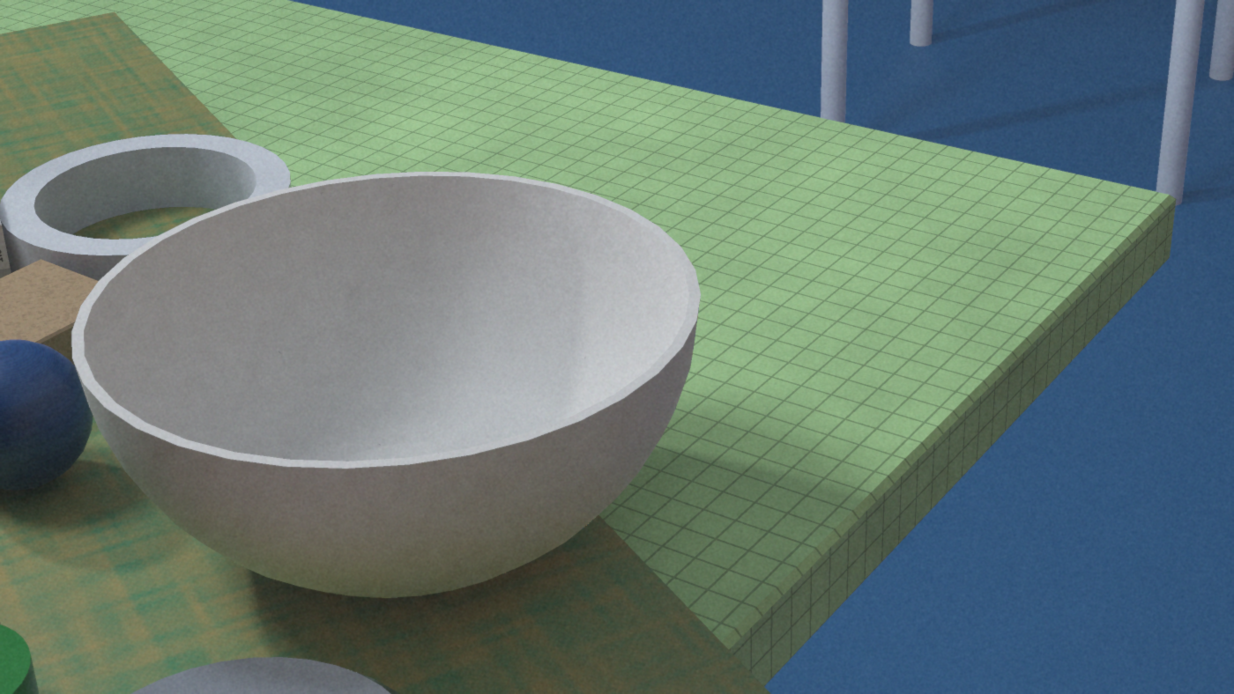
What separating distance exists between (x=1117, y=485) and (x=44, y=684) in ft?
4.39

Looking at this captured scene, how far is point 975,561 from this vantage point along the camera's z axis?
1.63 m

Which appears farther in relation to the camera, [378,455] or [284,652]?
[378,455]

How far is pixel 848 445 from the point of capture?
594mm

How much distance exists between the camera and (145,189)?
2.442 feet

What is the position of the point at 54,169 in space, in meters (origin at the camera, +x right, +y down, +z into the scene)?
(-0.200, -0.063, 0.723)

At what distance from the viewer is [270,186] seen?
2.311ft

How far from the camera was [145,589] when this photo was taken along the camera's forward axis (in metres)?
0.54

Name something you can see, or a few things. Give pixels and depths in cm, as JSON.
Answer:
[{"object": "bowl", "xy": [390, 372], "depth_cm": 60.5}]

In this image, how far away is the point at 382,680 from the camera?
0.50m

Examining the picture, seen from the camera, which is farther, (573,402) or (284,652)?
(573,402)

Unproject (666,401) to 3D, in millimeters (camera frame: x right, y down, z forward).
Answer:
(12, 14, 507)

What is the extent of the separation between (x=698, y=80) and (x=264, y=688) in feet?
7.05

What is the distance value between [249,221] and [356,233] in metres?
0.03

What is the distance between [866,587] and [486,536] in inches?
45.33

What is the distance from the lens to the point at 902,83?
8.263 feet

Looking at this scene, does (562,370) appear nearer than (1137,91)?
Yes

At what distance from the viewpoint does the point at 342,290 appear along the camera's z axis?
0.61 meters
